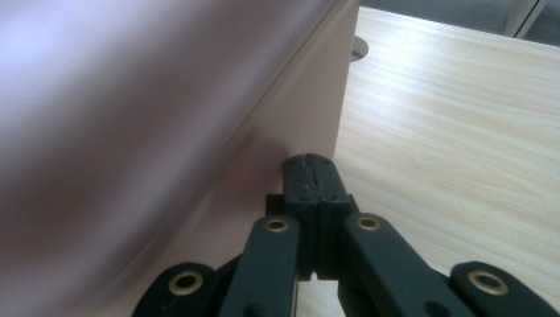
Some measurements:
pixel (429, 185) vs pixel (476, 99) closest	pixel (429, 185)
pixel (399, 131) depth	20.9 centimeters
far object pixel (528, 19) vs pixel (385, 185)	pixel (528, 19)
pixel (548, 160) to pixel (528, 19) straight line	138.5 centimeters
pixel (548, 160) depth	18.5 centimeters
Distance (pixel (385, 185), pixel (399, 131))	5.0 centimeters
